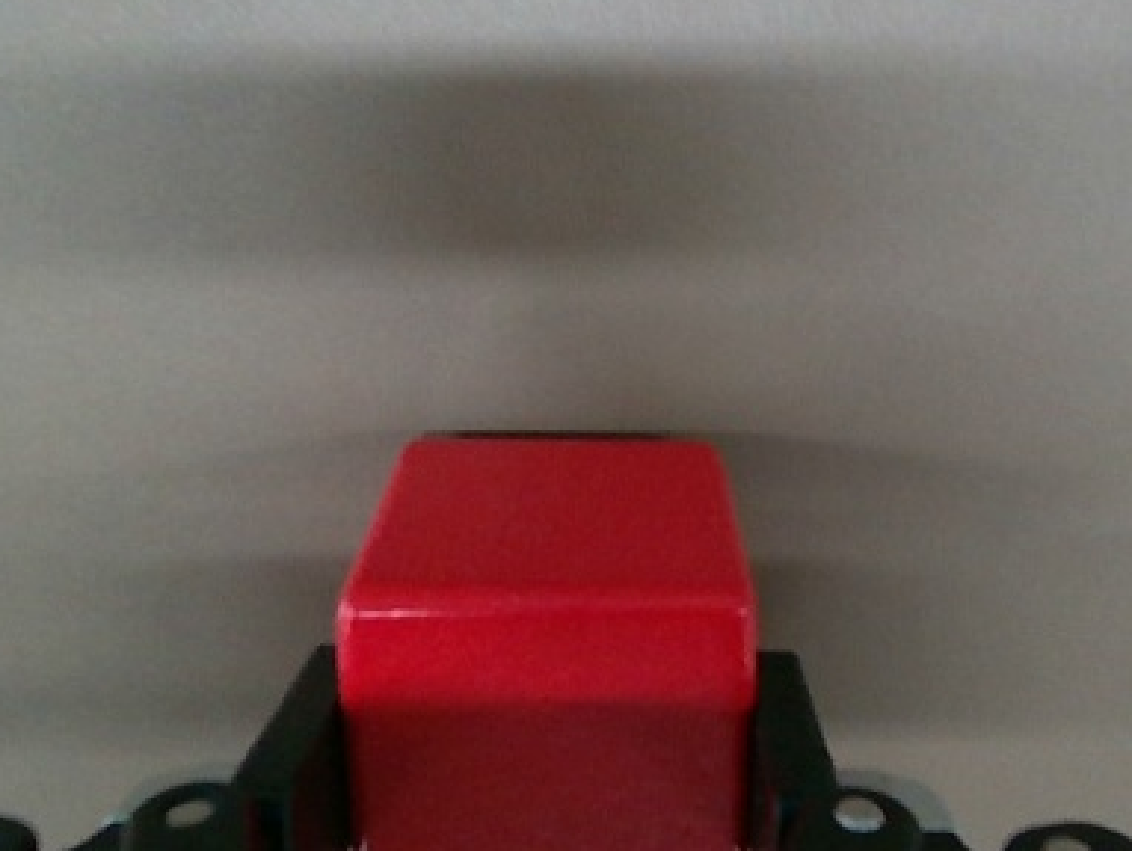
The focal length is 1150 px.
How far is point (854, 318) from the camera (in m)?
0.18
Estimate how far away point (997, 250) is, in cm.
17.7
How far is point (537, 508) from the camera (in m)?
0.15
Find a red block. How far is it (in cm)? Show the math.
Pixel: (546, 606)
Edges: (342, 687), (751, 687)
Size in the image = 751 - 342 = 409 px
Actual size ≈ 4.9 cm
Depth = focal length · actual size / size in the image = 1150 · 4.9 / 409 = 13.8 cm
